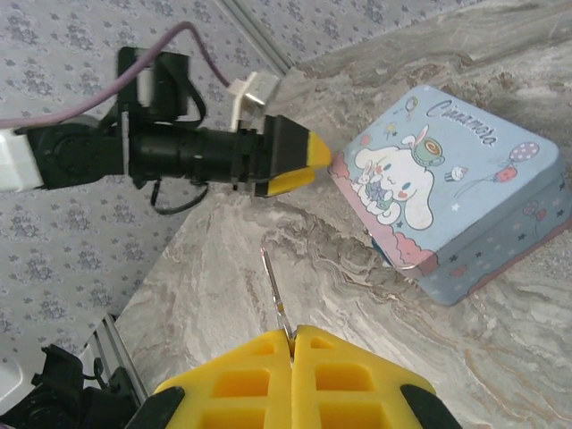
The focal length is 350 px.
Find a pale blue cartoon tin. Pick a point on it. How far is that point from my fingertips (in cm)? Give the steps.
Where the fingertips would meet: pixel (291, 347), depth ≈ 9.3 cm
Pale blue cartoon tin: pixel (456, 191), depth ≈ 24.9 cm
Forward = object depth − fingertip depth = 24.9 − 9.3 = 15.6 cm
Right of the fingertips ≈ 12.0 cm
Down from the fingertips ≈ -5.2 cm
Straight-line distance = √(forward² + right² + down²) = √(15.6² + 12.0² + (-5.2)²) = 20.4 cm
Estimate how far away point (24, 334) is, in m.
0.67
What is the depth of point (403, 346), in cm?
28.9
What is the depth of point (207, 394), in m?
0.06
